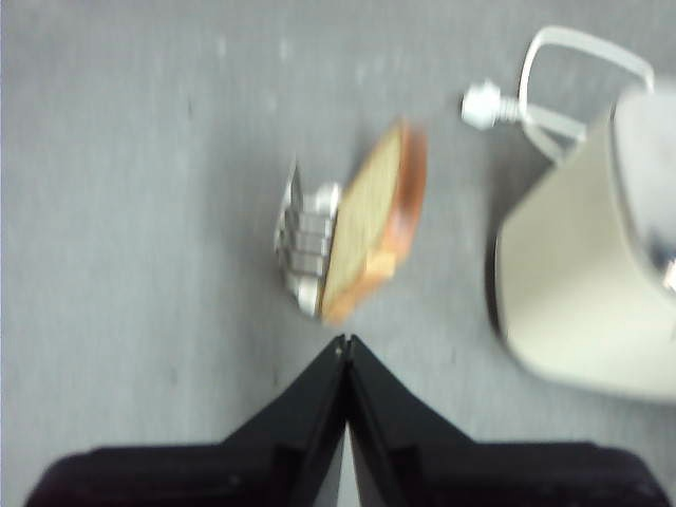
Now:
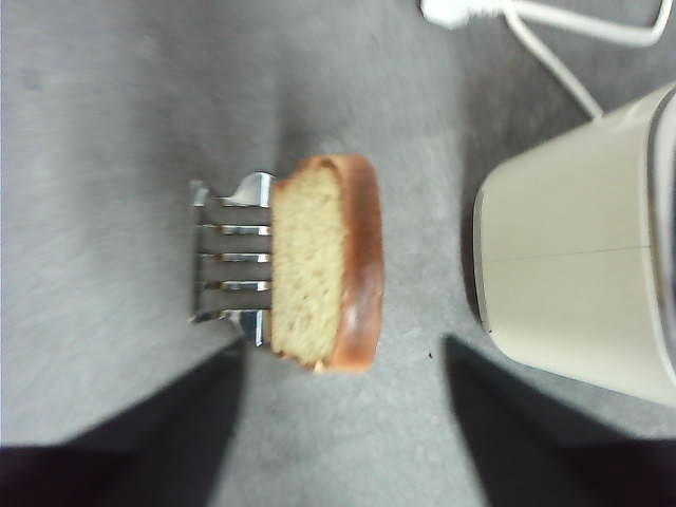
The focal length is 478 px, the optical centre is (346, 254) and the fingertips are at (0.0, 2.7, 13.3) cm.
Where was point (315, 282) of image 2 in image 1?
[371, 209]
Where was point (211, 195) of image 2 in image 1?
[298, 190]
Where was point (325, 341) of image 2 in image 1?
[375, 232]
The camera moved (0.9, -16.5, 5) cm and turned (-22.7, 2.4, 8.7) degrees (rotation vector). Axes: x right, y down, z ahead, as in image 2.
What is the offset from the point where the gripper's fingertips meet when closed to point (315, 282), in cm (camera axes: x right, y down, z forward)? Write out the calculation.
In image 1: (371, 209)
Lens distortion: small
Corrected for the turn = (371, 209) rotated by (22.7, -2.4, -8.7) degrees = (329, -2)
Shift in y = -2 − 282 = -284 px
Pixels from centre = -2 − 254 = -256 px
Depth = (focal length × move down − pixels from centre × move ahead) ÷ shift = (478 × (-16.5) − (-256) × 5) ÷ (-284) = (-7887 − (-1280)) ÷ (-284) = -6607 ÷ (-284) = 23.3 cm
Right of the camera = (x − centre x) × depth ÷ focal length = (315 − 346) × 23.3 ÷ 478 = -1.5 cm
Down from the camera = (y − centre y) × depth ÷ focal length = (282 − 254) × 23.3 ÷ 478 = 1.4 cm
From the fingertips = (right, down, depth) − fingertips = (-1.5, 1.4, 23.3) − (0.0, 2.7, 13.3) = (-1.5, -1.3, 10.0) cm
Is that point where the fingertips would close? no
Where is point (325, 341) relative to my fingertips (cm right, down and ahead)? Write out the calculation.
In image 1: (375, 232)
Lens distortion: small
Corrected for the turn = (375, 232) rotated by (22.7, -2.4, -8.7) degrees = (337, 25)
Shift in y = 25 − 341 = -316 px
Pixels from centre = 25 − 254 = -229 px
Depth = (focal length × move down − pixels from centre × move ahead) ÷ shift = (478 × (-16.5) − (-229) × 5) ÷ (-316) = (-7887 − (-1145)) ÷ (-316) = -6742 ÷ (-316) = 21.3 cm
Right of the camera = (x − centre x) × depth ÷ focal length = (325 − 346) × 21.3 ÷ 478 = -0.9 cm
Down from the camera = (y − centre y) × depth ÷ focal length = (341 − 254) × 21.3 ÷ 478 = 3.9 cm
From the fingertips = (right, down, depth) − fingertips = (-0.9, 3.9, 21.3) − (0.0, 2.7, 13.3) = (-0.9, 1.2, 8.0) cm
Is that point where the fingertips would close? no
